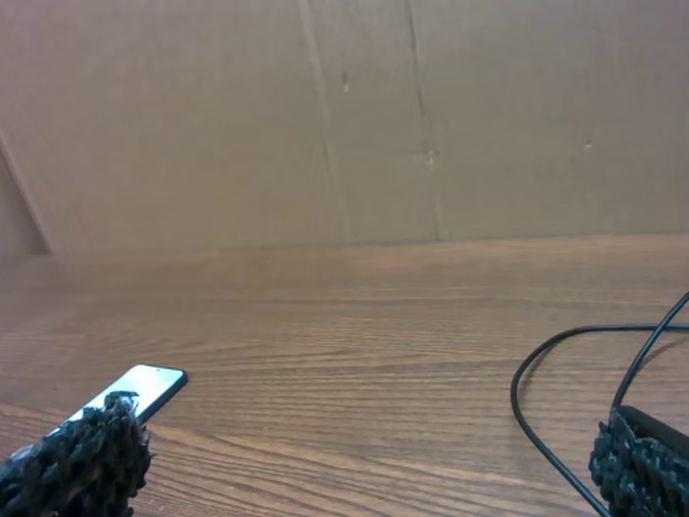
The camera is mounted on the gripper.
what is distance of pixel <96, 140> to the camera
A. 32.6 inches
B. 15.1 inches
A.
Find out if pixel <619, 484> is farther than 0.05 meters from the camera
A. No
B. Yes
B.
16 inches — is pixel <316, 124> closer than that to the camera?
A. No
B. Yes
A.
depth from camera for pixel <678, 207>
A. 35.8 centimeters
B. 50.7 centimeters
B.
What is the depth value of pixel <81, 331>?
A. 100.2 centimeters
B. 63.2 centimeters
B.
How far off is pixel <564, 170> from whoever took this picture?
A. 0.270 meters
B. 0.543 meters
B.
